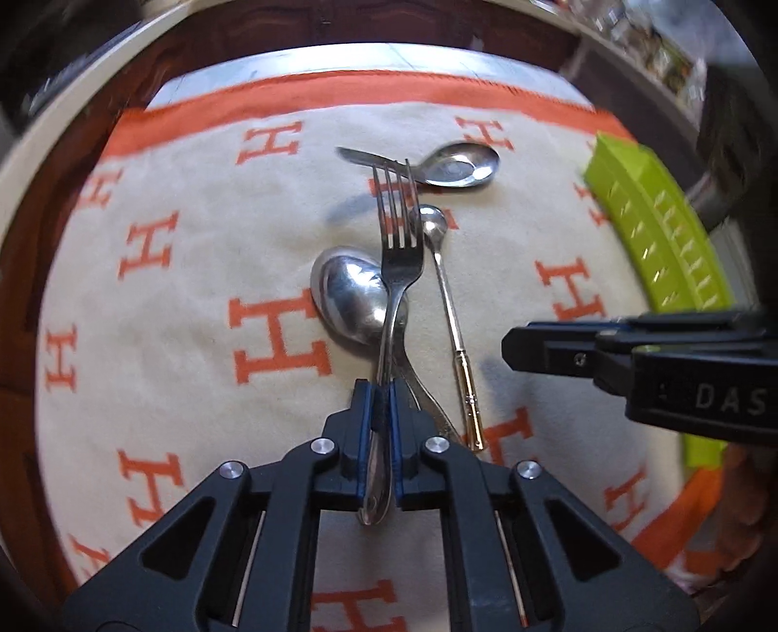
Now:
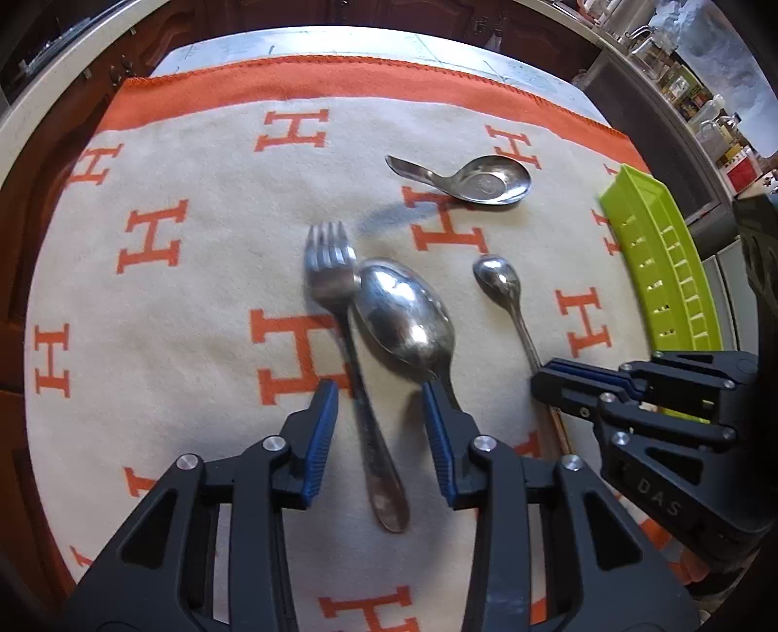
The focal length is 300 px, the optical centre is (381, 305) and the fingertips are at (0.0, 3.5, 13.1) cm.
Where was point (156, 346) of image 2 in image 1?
[150, 339]
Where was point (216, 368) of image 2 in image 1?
[199, 353]
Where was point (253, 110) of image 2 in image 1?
[235, 129]
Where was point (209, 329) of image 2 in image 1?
[194, 320]
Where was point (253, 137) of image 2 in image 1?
[235, 153]
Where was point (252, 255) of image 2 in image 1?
[232, 252]
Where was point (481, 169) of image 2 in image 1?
[446, 155]
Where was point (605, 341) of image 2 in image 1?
[598, 311]
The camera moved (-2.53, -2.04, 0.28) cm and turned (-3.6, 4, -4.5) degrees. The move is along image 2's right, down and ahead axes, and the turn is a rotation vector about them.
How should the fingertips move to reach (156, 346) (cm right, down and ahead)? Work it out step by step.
Same point in image 1: (150, 339)
Lens distortion: too large to triangulate
Depth: about 11.6 cm
Right of the camera: about -11.1 cm
Down from the camera: about 2.0 cm
From the fingertips = (right, down, depth) - fingertips = (-11.1, 2.0, 11.6) - (0.0, 3.5, 13.1) = (-11.1, -1.5, -1.5) cm
Between the fingers? no
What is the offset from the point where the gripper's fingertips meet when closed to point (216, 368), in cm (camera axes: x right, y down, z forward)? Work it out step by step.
Same point in image 1: (199, 353)
Lens distortion: too large to triangulate
Depth: about 12.0 cm
Right of the camera: about -7.5 cm
Down from the camera: about 2.9 cm
From the fingertips = (right, down, depth) - fingertips = (-7.5, 2.9, 12.0) - (0.0, 3.5, 13.1) = (-7.5, -0.6, -1.1) cm
Between the fingers? no
